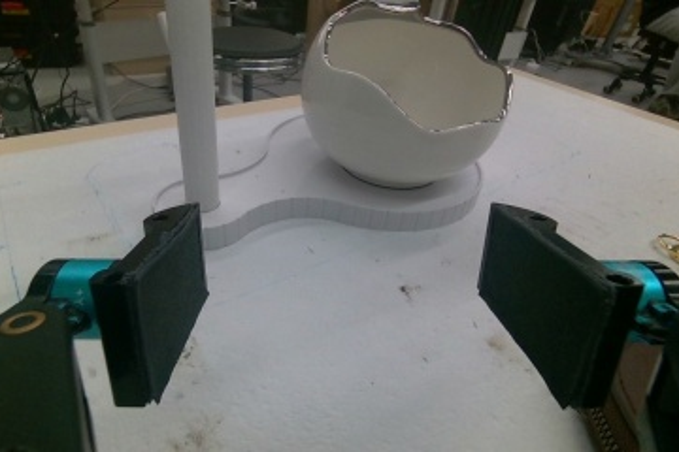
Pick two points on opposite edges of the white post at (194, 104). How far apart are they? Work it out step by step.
True size: about 1.9 cm
Opposite edges: (175, 106), (213, 104)
Size in the image = sqrt((213 - 175)^2 + (106 - 104)^2) = 38 px
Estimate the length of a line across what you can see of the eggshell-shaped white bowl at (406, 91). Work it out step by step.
True size: about 12.3 cm
Opposite edges: (310, 53), (491, 143)
Size in the image = sqrt((491 - 310)^2 + (143 - 53)^2) = 202 px
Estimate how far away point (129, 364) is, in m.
0.07
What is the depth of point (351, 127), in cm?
24.1
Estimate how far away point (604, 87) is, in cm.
300.8
